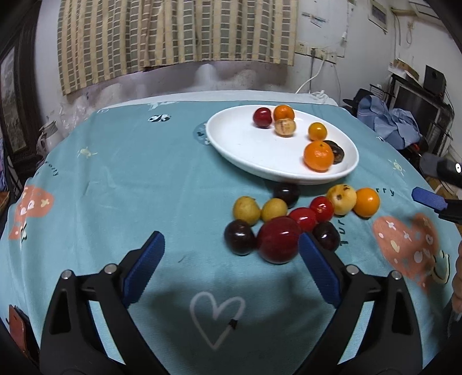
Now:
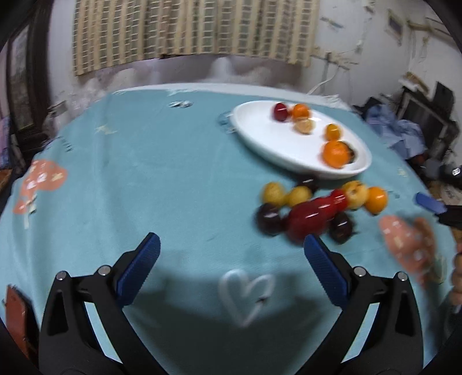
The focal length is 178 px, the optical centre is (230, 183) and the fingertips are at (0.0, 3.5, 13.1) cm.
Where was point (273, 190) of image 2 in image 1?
[243, 205]
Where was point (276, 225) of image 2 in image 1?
[247, 244]
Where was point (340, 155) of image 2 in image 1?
[324, 157]
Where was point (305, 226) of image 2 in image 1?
[279, 243]
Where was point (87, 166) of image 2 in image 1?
[71, 190]
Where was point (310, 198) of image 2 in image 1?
[286, 210]
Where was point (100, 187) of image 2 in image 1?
[80, 212]
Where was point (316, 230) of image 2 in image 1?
[291, 247]
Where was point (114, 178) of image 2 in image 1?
[93, 202]
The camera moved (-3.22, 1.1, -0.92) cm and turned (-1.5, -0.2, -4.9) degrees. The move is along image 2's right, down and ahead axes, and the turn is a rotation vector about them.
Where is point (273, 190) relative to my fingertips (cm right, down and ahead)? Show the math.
Match in image 1: (243, 205)
Lens distortion: small
With the camera's turn undone = (243, 205) rotated by (1.5, 0.2, 4.9) degrees = (242, 201)
Disparity in x = 242 - 273 = -31 px
Pixels from centre = 242 - 230 = 12 px
Depth = (focal length * move right - pixels from centre * move ahead) / disparity = (178 * (-3.22) - 12 * (-0.92)) / (-31) = (-573.16 - (-11.04)) / (-31) = -562.12 / (-31) = 18.1 cm
Right of the camera = (x - centre x) * depth / focal length = (273 - 230) * 18.1 / 178 = 4.4 cm
Down from the camera = (y - centre y) * depth / focal length = (190 - 183) * 18.1 / 178 = 0.7 cm
From the fingertips = (right, down, depth) - fingertips = (4.4, 0.7, 18.1) - (0.0, 3.5, 13.1) = (4.4, -2.8, 5.0) cm
Is that point where the fingertips would close? no
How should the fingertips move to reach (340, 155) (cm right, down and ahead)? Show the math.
Match in image 1: (324, 157)
Lens distortion: too large to triangulate
Depth ~ 22.3 cm
Right of the camera ~ 16.2 cm
Down from the camera ~ -4.1 cm
From the fingertips = (right, down, depth) - fingertips = (16.2, -4.1, 22.3) - (0.0, 3.5, 13.1) = (16.2, -7.6, 9.2) cm
Is that point where the fingertips would close? no
